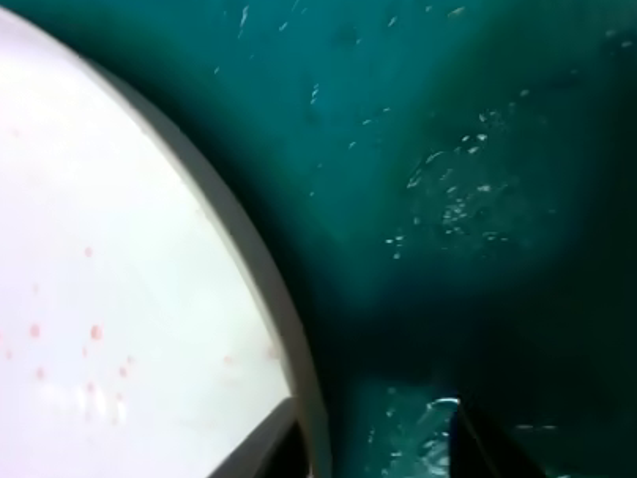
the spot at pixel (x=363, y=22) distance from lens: 8.9 cm
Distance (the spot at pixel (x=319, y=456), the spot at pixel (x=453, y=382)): 3.0 cm
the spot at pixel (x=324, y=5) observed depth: 9.1 cm
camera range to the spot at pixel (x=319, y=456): 10.1 cm
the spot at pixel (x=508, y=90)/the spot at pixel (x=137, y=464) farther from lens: the spot at pixel (x=137, y=464)
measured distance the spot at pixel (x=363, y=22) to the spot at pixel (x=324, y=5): 0.8 cm
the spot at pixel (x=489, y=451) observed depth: 6.9 cm
